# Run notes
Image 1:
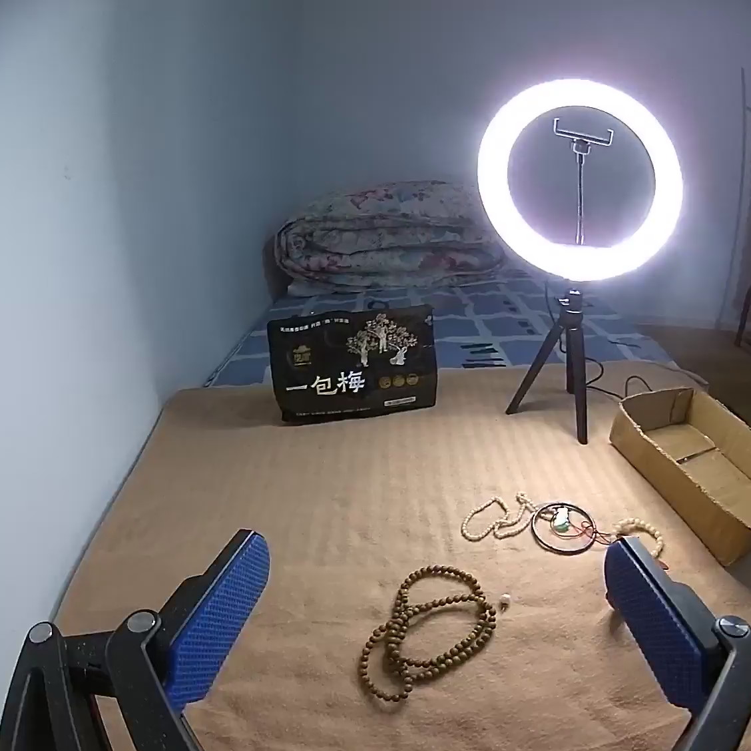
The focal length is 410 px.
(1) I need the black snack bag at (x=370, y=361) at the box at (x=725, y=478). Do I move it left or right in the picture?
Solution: right
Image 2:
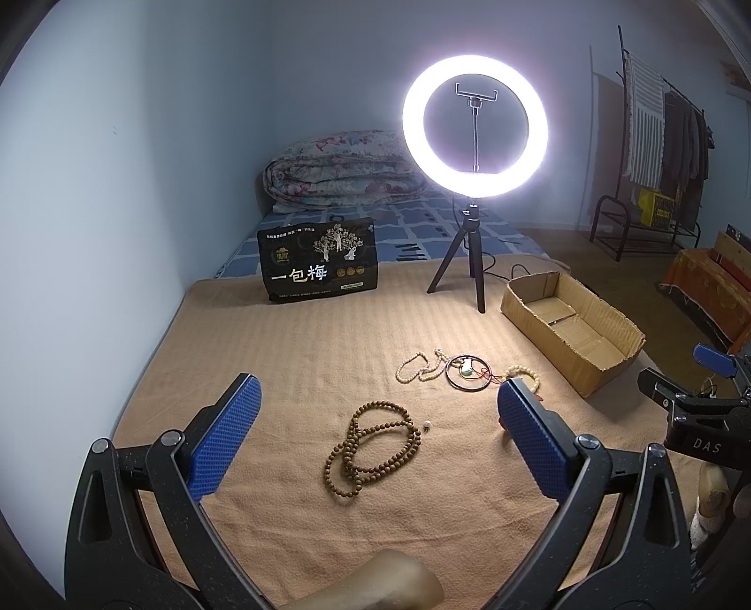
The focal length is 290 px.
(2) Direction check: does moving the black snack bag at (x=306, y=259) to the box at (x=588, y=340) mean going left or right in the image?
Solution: right
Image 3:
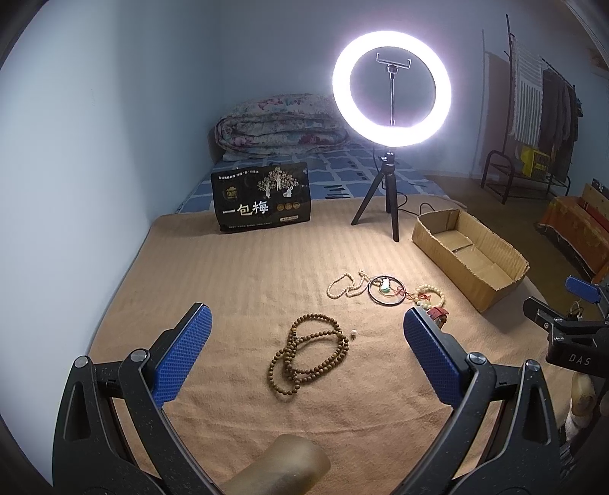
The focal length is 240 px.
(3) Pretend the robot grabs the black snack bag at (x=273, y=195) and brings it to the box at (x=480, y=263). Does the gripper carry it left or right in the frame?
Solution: right
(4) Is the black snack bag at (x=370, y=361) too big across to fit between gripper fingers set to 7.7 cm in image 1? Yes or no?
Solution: yes
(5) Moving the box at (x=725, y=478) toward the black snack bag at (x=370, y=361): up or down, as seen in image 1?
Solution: up
